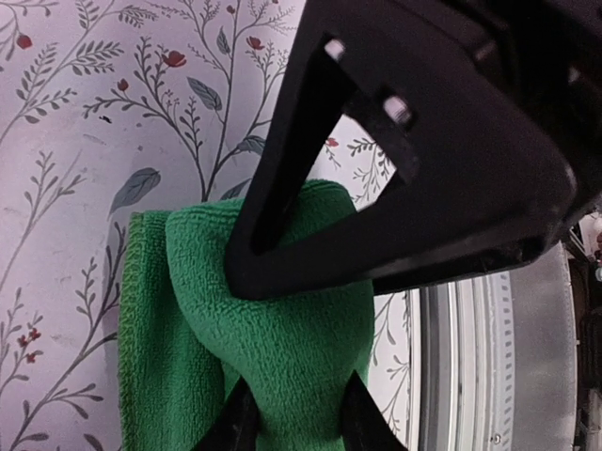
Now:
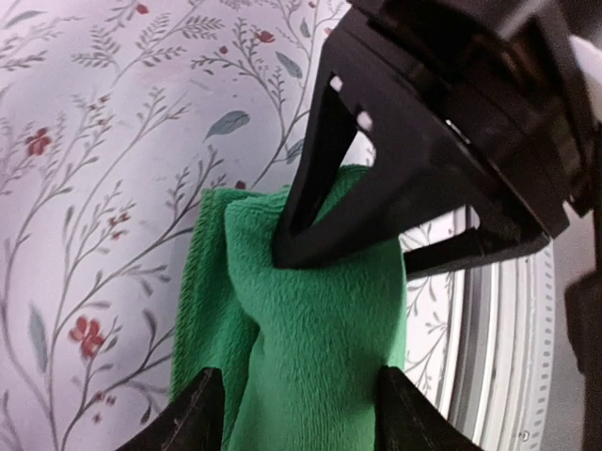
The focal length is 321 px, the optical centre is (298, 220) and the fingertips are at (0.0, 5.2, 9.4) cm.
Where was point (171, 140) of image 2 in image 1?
[70, 224]
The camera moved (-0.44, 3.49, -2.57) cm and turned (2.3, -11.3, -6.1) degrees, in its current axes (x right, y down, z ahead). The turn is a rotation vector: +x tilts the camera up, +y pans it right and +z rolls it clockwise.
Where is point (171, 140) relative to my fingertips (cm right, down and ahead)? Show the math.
In image 1: (70, 224)
Lens distortion: noticeable, but triangulation still works here
With the camera's turn undone = (70, 224) rotated by (-2.3, 11.3, 6.1) degrees = (155, 217)
Shift in y = 217 − 140 = 77 px
Pixels from centre = 217 − 220 = -3 px
Depth = (focal length × move down − pixels from centre × move ahead) / shift = (321 × 3.49 − (-3) × (-2.57)) / 77 = (1120.29 − 7.71) / 77 = 1112.58 / 77 = 14.4 cm
Right of the camera ≈ -6.1 cm
Down from the camera ≈ -3.9 cm
From the fingertips = (right, down, depth) − fingertips = (-6.1, -3.9, 14.4) − (0.0, 5.2, 9.4) = (-6.1, -9.1, 5.0) cm
Would closing now pinch that exact spot? no
